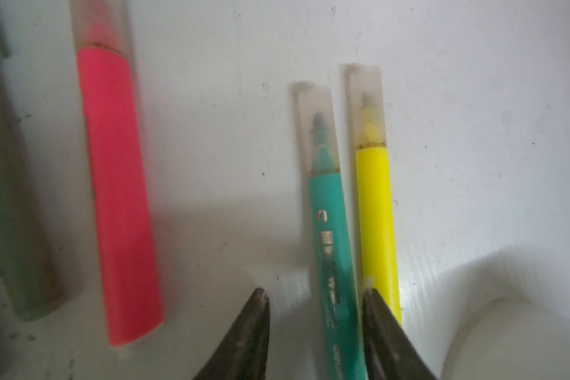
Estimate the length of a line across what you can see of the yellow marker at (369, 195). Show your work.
Physical span ≈ 1.5 cm
Endpoints: (358, 197), (390, 194)
Apparent span = √((390 - 358)² + (197 - 194)²) = 32 px
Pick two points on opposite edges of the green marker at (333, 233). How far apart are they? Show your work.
Physical span ≈ 1.5 cm
Endpoints: (313, 236), (347, 232)
Apparent span = √((347 - 313)² + (236 - 232)²) = 34 px
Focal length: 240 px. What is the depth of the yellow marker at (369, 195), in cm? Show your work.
Distance from the camera = focal length · physical span / apparent span = 240 · 1.5 / 32 = 11.2 cm
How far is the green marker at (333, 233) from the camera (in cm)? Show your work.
Distance from the camera = focal length · physical span / apparent span = 240 · 1.5 / 34 = 10.6 cm
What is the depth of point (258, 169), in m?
0.104
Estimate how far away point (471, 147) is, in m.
0.133
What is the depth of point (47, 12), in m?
0.090
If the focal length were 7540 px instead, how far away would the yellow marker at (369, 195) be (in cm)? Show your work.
Distance from the camera = focal length · physical span / apparent span = 7540 · 1.5 / 32 = 353.4 cm
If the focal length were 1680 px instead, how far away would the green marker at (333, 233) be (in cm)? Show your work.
Distance from the camera = focal length · physical span / apparent span = 1680 · 1.5 / 34 = 74.1 cm
